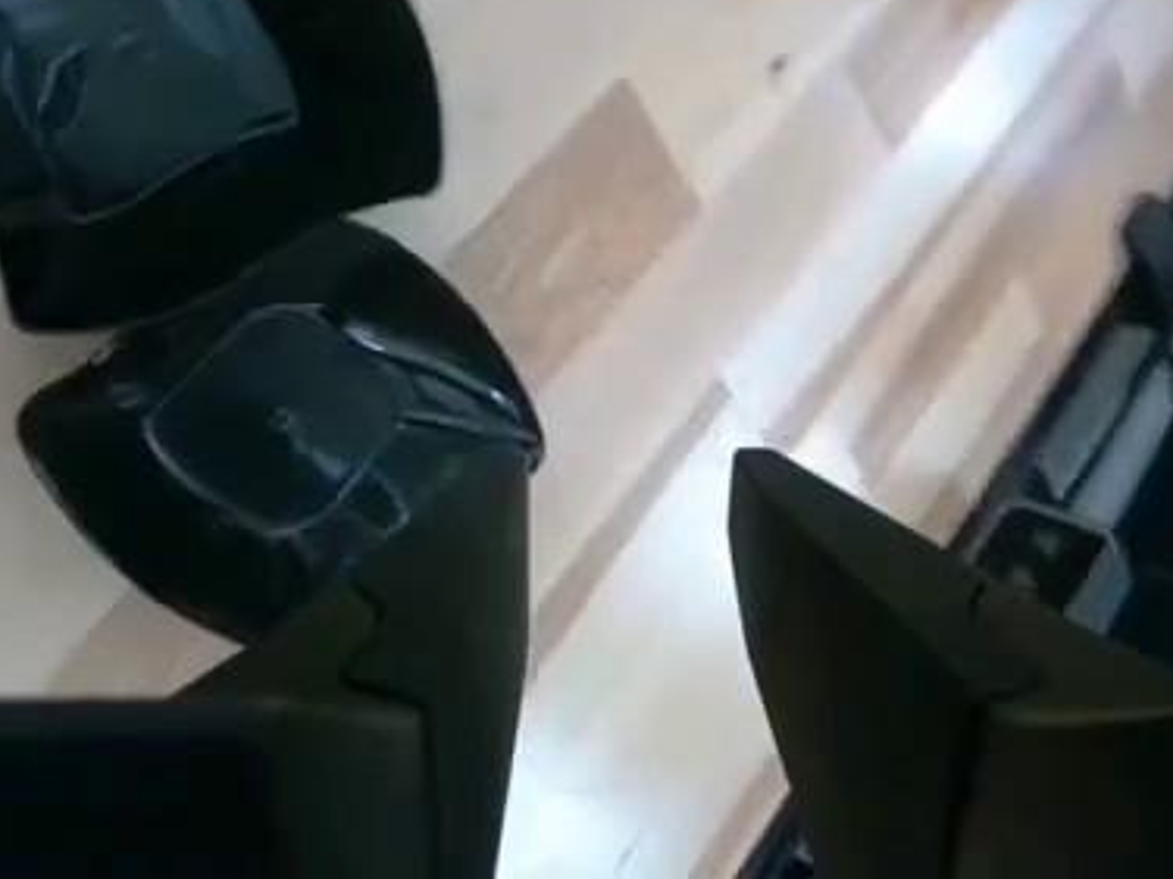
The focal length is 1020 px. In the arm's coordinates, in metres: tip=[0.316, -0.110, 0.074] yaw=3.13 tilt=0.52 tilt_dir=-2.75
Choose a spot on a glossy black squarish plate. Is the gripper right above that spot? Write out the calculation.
Glossy black squarish plate: at (270, 426)
Going straight down, the gripper lands at: (343, 348)
Error right in the image ≈ -0.016 m
Error up in the image ≈ -0.015 m
Image right, in the arm's axes = (cos(yaw), sin(yaw)) = (cos(3.13), sin(3.13)) = (-1.000, 0.012)
Image up, in the arm's axes = (-sin(yaw), cos(yaw)) = (-0.012, -1.000)
Move = error right * image right + error up * image up = -0.016 * (-1.000, 0.012) + (-0.015) * (-0.012, -1.000) = (0.016, 0.015) m
Target = tip + move = (0.316, -0.110) + (0.016, 0.015) = (0.332, -0.095) m
Length of the move = sqrt(0.016^2 + 0.015^2) = 0.022 m
Lined up (within 0.02 m)? 0.022 >= 0.02, so no
